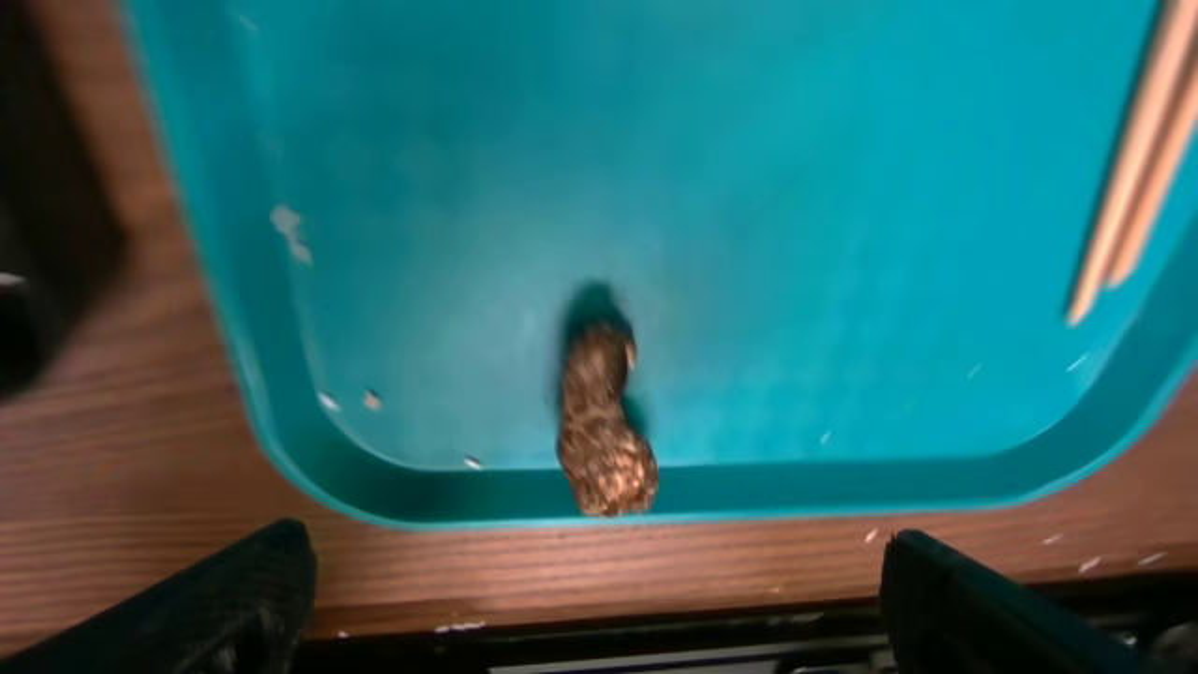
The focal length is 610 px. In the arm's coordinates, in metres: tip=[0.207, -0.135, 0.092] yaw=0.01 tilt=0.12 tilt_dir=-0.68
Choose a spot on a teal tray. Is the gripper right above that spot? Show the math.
Teal tray: at (809, 167)
Spot straight below the gripper: (567, 281)
Gap right in the image ≈ 0.067 m
Gap up in the image ≈ 0.033 m
Image right, in the arm's axes = (cos(yaw), sin(yaw)) = (cos(0.01), sin(0.01)) = (1.000, 0.010)
Image up, in the arm's axes = (-sin(yaw), cos(yaw)) = (-0.010, 1.000)
Move = gap right * image right + gap up * image up = 0.067 * (1.000, 0.010) + 0.033 * (-0.010, 1.000) = (0.067, 0.034) m
Target = tip + move = (0.207, -0.135) + (0.067, 0.034) = (0.274, -0.101) m
Distance to move = sqrt(0.067^2 + 0.034^2) = 0.075 m
Lined up (within 0.02 m)? 0.075 >= 0.02, so no
